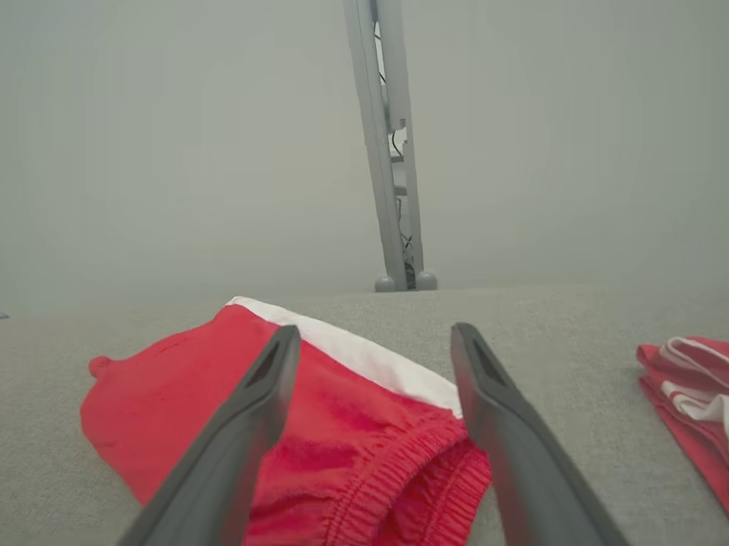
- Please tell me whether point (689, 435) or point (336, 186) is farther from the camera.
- Point (336, 186)
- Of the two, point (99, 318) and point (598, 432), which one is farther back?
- Point (99, 318)
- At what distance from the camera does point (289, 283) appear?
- 732 mm
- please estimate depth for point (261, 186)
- 679 mm
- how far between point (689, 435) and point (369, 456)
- 156 mm
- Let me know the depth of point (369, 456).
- 171 mm
